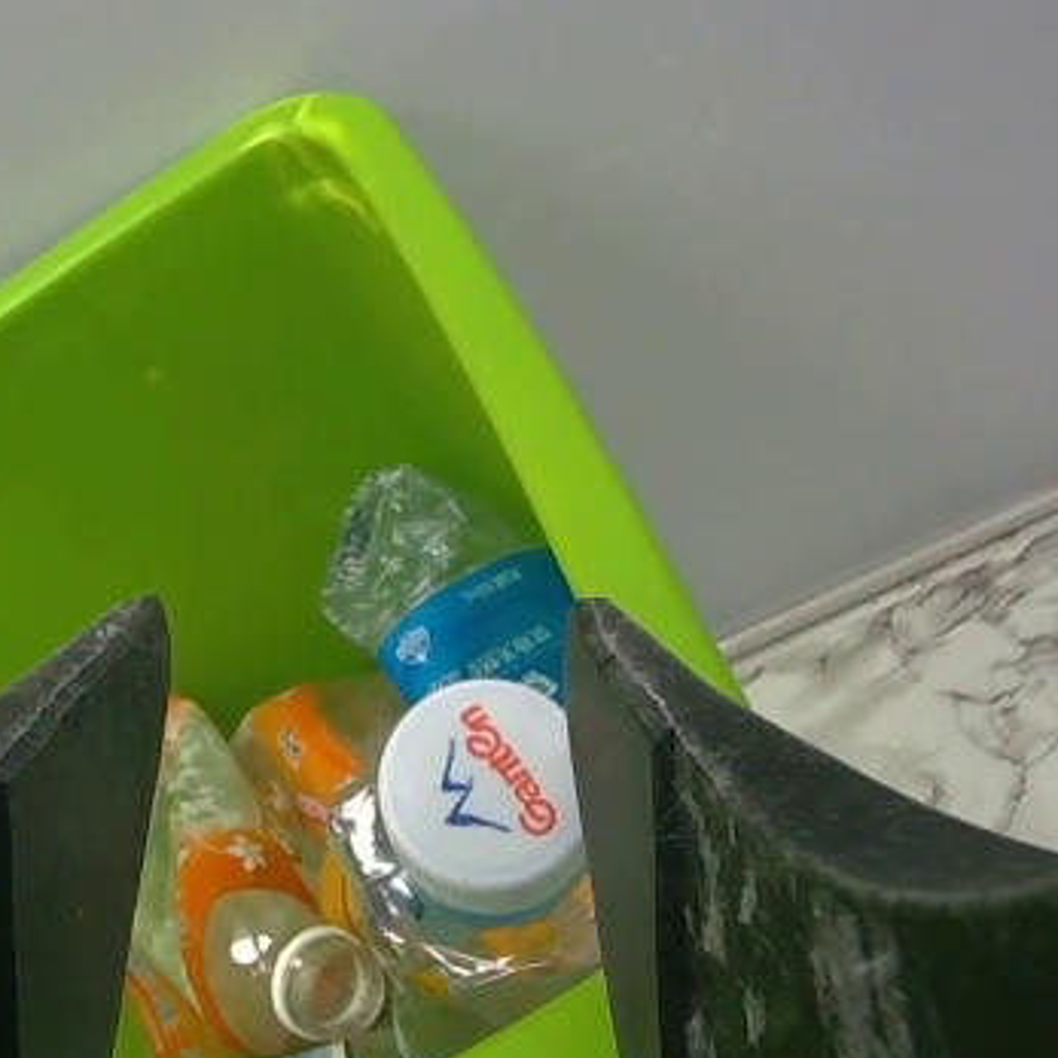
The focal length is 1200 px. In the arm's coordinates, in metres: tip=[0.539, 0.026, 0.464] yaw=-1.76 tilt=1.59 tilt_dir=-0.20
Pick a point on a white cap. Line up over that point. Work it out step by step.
White cap: pixel (477, 782)
Going straight down, the gripper lands at: (492, 760)
Offset right in the picture ≈ -0.004 m
Offset up in the picture ≈ -0.002 m
Picture right, in the arm's axes = (cos(yaw), sin(yaw)) = (cos(-1.76), sin(-1.76)) = (-0.188, -0.982)
Picture up, in the arm's axes = (-sin(yaw), cos(yaw)) = (0.982, -0.188)
Move = offset right × picture right + offset up × picture up = -0.004 × (-0.188, -0.982) + (-0.002) × (0.982, -0.188) = (-0.001, 0.004) m
Target = tip + move = (0.539, 0.026) + (-0.001, 0.004) = (0.538, 0.030) m
Distance to move = √((-0.001)² + 0.004²) = 0.004 m
Lined up already (within 0.02 m)? 0.004 < 0.02, so yes
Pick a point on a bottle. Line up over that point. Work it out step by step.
Bottle: pixel (449, 593)
Going straight down, the gripper lands at: (492, 760)
Offset right in the picture ≈ -0.078 m
Offset up in the picture ≈ 0.153 m
Picture right, in the arm's axes = (cos(yaw), sin(yaw)) = (cos(-1.76), sin(-1.76)) = (-0.188, -0.982)
Picture up, in the arm's axes = (-sin(yaw), cos(yaw)) = (0.982, -0.188)
Move = offset right × picture right + offset up × picture up = -0.078 × (-0.188, -0.982) + 0.153 × (0.982, -0.188) = (0.165, 0.048) m
Target = tip + move = (0.539, 0.026) + (0.165, 0.048) = (0.704, 0.074) m
Distance to move = √(0.165² + 0.048²) = 0.172 m
Lined up already (within 0.02 m)? 0.172 ≥ 0.02, so no
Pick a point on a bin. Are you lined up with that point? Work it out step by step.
Bin: pixel (160, 416)
Going straight down, the gripper lands at: (492, 760)
Offset right in the picture ≈ -0.152 m
Offset up in the picture ≈ 0.206 m
Picture right, in the arm's axes = (cos(yaw), sin(yaw)) = (cos(-1.76), sin(-1.76)) = (-0.188, -0.982)
Picture up, in the arm's axes = (-sin(yaw), cos(yaw)) = (0.982, -0.188)
Move = offset right × picture right + offset up × picture up = -0.152 × (-0.188, -0.982) + 0.206 × (0.982, -0.188) = (0.231, 0.111) m
Target = tip + move = (0.539, 0.026) + (0.231, 0.111) = (0.770, 0.137) m
Distance to move = √(0.231² + 0.111²) = 0.256 m
Lined up (within 0.02 m)? 0.256 ≥ 0.02, so no
